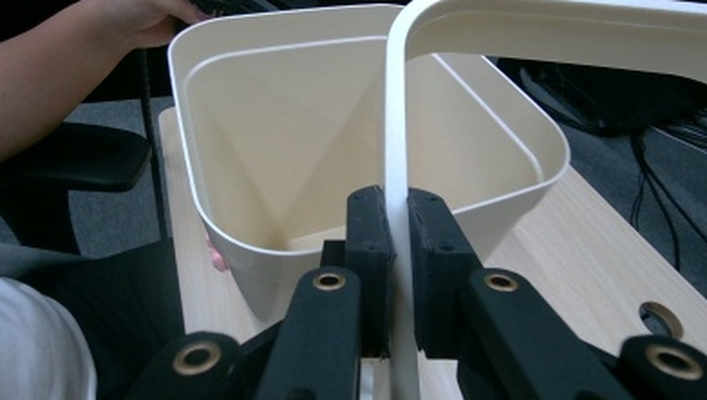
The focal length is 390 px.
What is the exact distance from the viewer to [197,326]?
0.411 metres

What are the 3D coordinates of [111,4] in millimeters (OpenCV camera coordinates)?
(-239, -193, 383)

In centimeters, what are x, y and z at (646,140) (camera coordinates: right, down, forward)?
(134.4, -27.4, 177.1)

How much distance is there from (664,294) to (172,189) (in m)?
0.654

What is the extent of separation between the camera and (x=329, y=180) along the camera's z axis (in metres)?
0.359

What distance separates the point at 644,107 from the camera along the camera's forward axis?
1.572 metres

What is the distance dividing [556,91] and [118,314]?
1.924m

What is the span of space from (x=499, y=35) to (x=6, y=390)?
1.408 feet

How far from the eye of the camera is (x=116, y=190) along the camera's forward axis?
1.520 ft

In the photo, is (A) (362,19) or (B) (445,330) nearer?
(B) (445,330)

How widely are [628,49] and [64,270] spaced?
61.7 centimetres

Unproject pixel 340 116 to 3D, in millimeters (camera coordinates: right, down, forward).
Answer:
(-10, -65, 305)

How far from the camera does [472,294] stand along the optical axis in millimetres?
68

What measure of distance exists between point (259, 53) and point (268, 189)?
123 millimetres

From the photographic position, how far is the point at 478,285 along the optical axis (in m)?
0.069

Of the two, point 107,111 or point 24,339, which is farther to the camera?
point 107,111

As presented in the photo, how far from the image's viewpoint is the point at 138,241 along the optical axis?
1.171m

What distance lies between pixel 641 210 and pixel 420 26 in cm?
170.1

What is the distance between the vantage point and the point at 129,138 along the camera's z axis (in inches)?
19.30

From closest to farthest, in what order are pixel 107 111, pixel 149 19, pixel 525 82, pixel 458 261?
pixel 458 261
pixel 149 19
pixel 107 111
pixel 525 82

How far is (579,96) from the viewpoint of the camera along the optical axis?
173.6 centimetres

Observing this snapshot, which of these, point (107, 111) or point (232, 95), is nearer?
point (232, 95)

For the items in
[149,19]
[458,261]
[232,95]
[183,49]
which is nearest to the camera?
[458,261]
